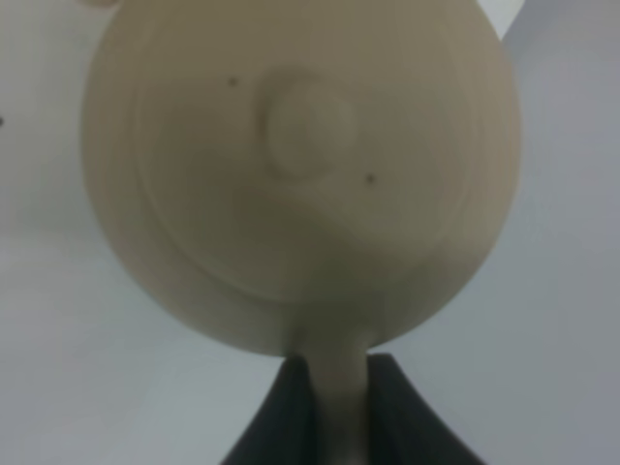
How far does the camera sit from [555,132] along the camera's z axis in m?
0.303

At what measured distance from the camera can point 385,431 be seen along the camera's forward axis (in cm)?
9.1

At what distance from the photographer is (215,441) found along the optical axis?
0.370 m

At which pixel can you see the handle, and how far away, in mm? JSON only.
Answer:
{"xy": [337, 407], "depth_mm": 105}

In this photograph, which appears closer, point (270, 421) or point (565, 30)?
point (270, 421)

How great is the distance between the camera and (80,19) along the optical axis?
16.5cm

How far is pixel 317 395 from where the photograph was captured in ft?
0.343

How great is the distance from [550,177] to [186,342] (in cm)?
20.3

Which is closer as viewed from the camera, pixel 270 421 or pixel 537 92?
pixel 270 421

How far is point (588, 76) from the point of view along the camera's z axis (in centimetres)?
29.5

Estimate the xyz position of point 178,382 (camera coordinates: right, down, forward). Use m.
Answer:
(-0.070, 0.078, 0.310)

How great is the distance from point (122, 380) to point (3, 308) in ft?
0.272

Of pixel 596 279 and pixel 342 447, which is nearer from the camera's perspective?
pixel 342 447

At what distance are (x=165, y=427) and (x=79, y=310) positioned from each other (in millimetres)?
119

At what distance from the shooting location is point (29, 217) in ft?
0.628

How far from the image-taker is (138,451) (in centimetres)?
32.1

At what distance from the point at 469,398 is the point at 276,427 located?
10.84 inches

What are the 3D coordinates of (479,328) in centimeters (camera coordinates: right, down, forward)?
(9.2, 5.3, 32.7)
